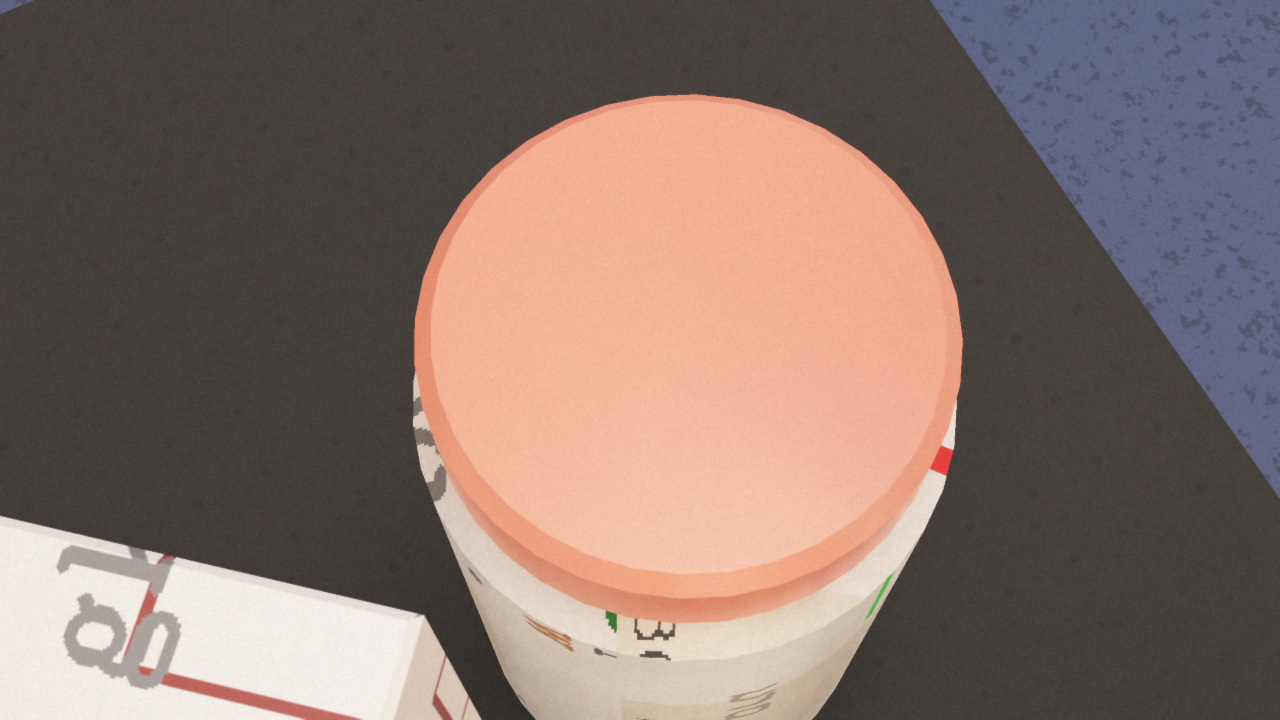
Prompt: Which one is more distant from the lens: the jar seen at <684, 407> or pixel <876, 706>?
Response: Pixel <876, 706>

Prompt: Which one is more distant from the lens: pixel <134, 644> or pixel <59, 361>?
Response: Pixel <59, 361>

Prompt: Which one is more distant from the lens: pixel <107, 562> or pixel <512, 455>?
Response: Pixel <512, 455>

